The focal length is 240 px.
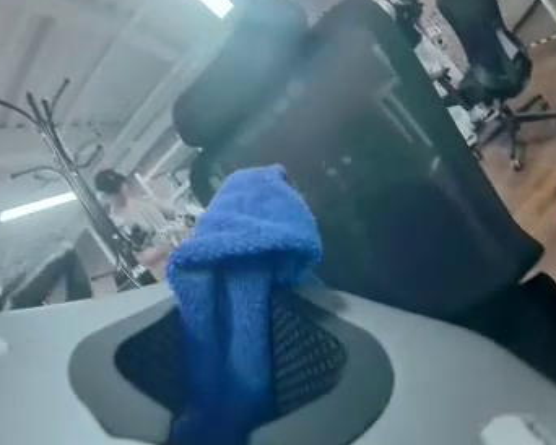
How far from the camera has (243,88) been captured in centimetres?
38.3

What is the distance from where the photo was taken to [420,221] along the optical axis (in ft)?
1.11

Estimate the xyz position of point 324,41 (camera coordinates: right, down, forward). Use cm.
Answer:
(8.0, -26.4, 30.4)

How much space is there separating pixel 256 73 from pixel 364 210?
0.933 feet

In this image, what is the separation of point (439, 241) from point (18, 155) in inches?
104.07

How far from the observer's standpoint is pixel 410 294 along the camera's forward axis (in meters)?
0.38

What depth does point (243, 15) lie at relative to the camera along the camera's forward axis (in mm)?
317

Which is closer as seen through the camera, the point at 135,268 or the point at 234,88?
the point at 234,88

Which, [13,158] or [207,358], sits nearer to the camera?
[207,358]

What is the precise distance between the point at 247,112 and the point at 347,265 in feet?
1.03

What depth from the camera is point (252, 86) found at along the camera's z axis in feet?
1.24

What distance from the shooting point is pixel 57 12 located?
0.75 m

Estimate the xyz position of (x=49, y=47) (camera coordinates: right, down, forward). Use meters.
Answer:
(-1.676, -1.198, 1.013)

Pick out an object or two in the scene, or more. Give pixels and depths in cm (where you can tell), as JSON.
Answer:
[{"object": "backrest", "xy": [395, 151], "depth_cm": 32.3}, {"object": "blue cloth", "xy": [238, 257]}]

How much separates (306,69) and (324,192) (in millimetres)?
198

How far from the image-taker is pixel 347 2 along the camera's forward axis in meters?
0.26

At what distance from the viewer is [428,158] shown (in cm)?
30.6

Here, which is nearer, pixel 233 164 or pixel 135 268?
pixel 233 164
